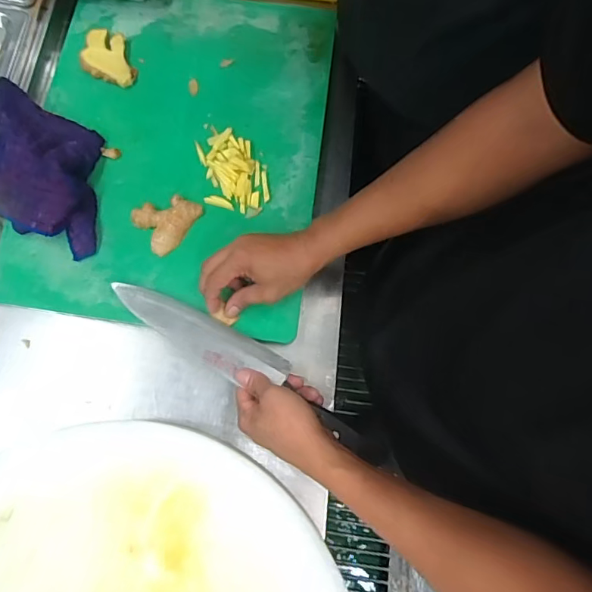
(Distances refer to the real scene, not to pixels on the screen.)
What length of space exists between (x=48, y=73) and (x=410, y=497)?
64.1cm

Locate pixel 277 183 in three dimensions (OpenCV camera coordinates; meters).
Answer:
(-0.022, -0.131, 0.540)

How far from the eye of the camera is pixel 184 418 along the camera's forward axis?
19.29 inches

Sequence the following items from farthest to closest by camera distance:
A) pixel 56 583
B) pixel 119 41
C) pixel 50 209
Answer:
pixel 119 41
pixel 50 209
pixel 56 583

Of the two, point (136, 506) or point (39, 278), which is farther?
point (39, 278)

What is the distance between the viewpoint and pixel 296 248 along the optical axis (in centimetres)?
45.3

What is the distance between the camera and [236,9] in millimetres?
594

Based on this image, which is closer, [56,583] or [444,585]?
[444,585]

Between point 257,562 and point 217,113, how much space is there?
1.561 ft

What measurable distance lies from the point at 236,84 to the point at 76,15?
23.5 cm

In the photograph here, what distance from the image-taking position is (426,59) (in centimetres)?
41.8

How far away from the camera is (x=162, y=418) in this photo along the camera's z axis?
19.05 inches

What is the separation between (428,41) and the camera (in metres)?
0.40

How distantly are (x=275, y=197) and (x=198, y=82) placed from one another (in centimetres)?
18.0

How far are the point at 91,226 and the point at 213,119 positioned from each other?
0.19m

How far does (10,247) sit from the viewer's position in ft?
1.65

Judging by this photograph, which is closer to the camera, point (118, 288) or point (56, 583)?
point (56, 583)

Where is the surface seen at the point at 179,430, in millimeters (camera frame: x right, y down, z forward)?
(-111, 126, 447)

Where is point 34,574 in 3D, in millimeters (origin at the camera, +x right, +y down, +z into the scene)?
(-225, 238, 404)

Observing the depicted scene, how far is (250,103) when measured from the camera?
0.56 m

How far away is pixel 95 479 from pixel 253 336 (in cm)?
19.8

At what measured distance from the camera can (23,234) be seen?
0.50 metres

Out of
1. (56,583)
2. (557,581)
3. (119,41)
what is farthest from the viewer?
(119,41)
